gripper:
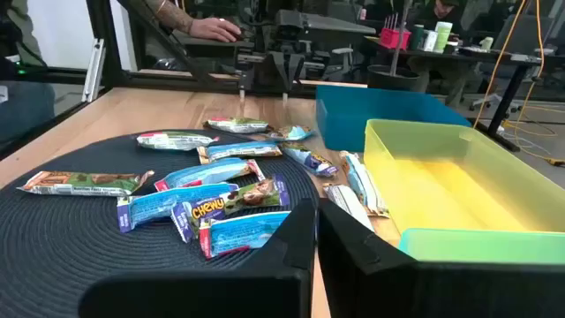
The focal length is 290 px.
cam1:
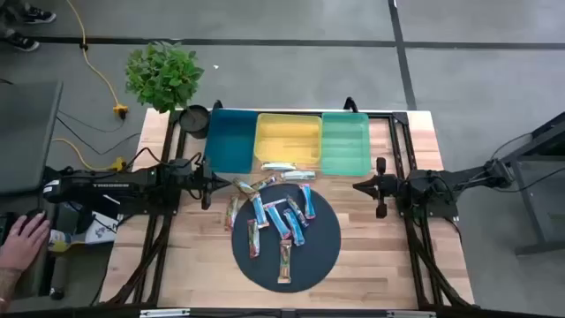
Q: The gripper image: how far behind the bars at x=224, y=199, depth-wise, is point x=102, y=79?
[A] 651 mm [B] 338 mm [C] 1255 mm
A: B
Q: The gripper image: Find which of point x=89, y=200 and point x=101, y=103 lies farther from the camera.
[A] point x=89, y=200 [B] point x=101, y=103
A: B
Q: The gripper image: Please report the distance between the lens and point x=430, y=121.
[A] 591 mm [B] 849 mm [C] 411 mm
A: A
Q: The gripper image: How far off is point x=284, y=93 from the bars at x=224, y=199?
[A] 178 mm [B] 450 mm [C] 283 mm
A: B
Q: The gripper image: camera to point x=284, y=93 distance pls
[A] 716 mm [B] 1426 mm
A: A
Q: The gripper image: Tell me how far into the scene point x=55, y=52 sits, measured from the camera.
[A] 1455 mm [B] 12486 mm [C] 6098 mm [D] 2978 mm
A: D
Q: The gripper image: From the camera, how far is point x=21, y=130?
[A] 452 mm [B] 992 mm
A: A
